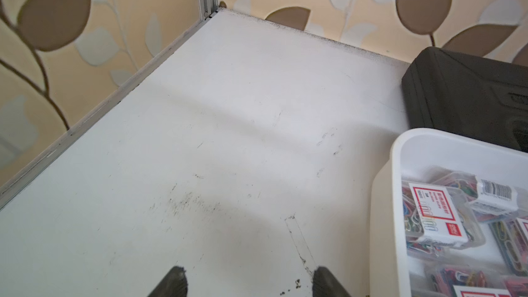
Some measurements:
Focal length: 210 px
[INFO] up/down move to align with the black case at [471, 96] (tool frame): up 0.038 m
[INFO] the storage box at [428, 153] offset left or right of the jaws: right 0.191 m
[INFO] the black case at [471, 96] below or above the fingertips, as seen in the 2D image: above
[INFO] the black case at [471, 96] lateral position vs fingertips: right 0.279 m
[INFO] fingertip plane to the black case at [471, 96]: 0.205 m
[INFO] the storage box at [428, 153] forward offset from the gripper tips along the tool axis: 0.141 m
